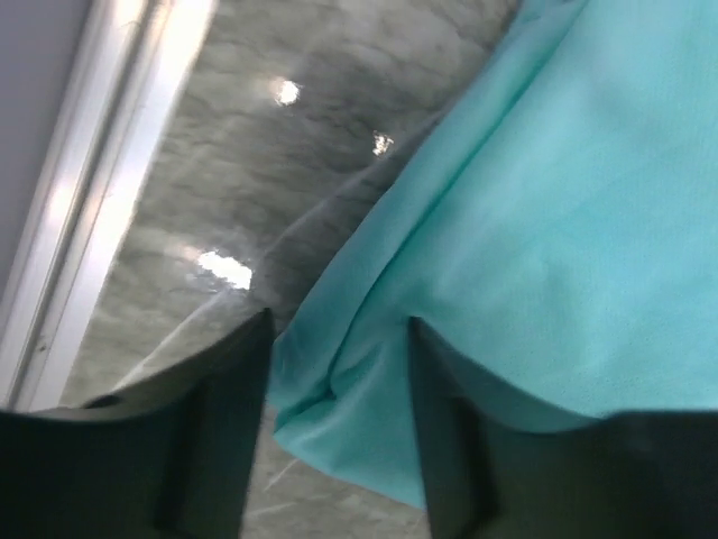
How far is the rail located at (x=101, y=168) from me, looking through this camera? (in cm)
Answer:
Its depth is about 15.0cm.
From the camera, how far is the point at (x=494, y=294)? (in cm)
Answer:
Maybe 15.9cm.
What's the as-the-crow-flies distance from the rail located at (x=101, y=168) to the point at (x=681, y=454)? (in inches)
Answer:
The distance is about 6.7in.
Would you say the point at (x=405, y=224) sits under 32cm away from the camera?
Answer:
Yes.
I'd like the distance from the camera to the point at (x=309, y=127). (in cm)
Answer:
The camera is 14.9cm from the point at (x=309, y=127).
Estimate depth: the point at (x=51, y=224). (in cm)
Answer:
I'd say 15.5cm.
